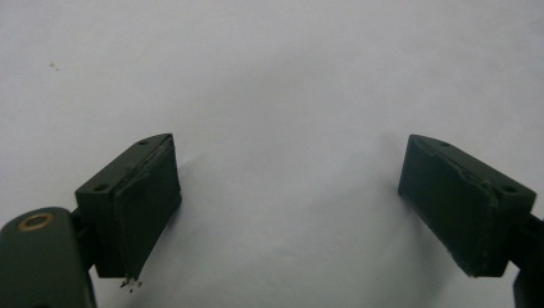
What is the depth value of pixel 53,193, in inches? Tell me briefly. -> Relative to the camera, pixel 53,193 sits at a depth of 4.0 inches.
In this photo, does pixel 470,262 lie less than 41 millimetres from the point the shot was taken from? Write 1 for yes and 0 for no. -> 0
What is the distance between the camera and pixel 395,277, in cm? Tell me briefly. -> Pixel 395,277 lies at roughly 9.1 centimetres from the camera.
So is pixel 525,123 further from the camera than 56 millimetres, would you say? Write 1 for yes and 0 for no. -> 1
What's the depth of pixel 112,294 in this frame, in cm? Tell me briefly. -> Along the camera's viewing axis, pixel 112,294 is 8.2 centimetres out.
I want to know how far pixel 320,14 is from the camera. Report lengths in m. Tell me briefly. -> The range from the camera to pixel 320,14 is 0.141 metres.
